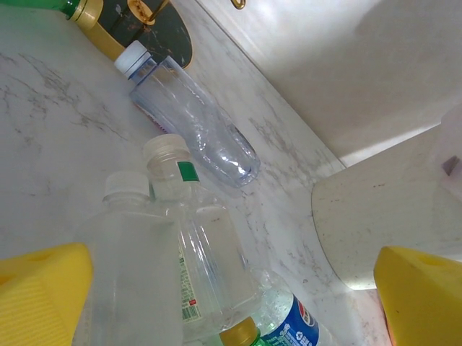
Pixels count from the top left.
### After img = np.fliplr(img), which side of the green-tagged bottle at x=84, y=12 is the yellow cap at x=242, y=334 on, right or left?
Left

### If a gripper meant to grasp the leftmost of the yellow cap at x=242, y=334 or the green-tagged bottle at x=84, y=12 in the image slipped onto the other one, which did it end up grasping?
The yellow cap

